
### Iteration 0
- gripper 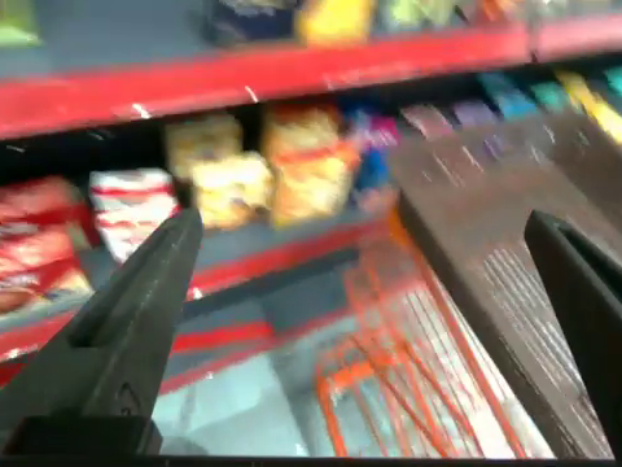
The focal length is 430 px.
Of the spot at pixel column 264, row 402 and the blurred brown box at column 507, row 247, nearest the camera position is the blurred brown box at column 507, row 247.

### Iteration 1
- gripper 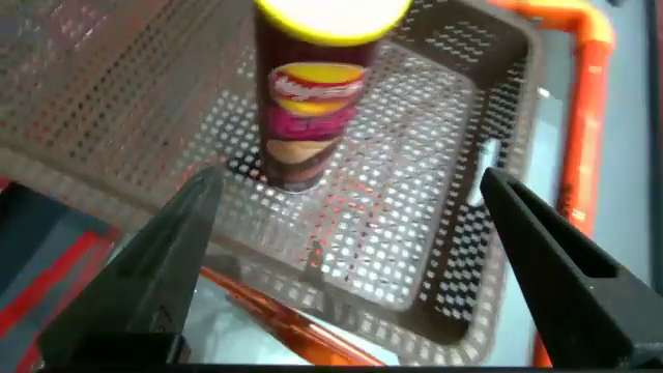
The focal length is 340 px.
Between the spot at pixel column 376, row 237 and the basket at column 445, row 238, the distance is 0.065 m.
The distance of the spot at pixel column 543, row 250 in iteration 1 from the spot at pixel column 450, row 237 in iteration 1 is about 0.232 m.
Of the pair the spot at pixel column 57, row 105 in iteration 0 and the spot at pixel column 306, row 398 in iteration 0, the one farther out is the spot at pixel column 306, row 398 in iteration 0.
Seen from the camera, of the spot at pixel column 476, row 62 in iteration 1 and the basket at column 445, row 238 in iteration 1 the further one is the spot at pixel column 476, row 62 in iteration 1.
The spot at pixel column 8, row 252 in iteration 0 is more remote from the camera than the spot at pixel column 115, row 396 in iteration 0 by 0.495 m.
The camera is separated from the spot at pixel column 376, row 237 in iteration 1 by 0.323 m.
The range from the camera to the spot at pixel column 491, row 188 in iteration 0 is 0.551 m.
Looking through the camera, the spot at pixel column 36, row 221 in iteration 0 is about 0.617 m away.
